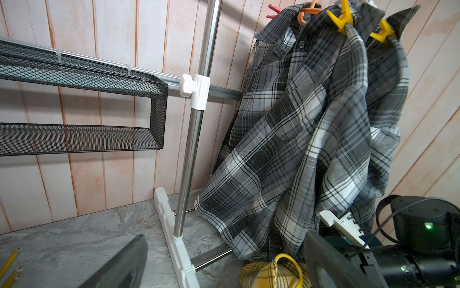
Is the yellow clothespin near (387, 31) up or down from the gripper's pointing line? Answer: up
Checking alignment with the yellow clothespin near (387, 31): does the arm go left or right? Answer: right
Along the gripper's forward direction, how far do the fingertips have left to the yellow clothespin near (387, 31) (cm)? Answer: approx. 24.4 cm
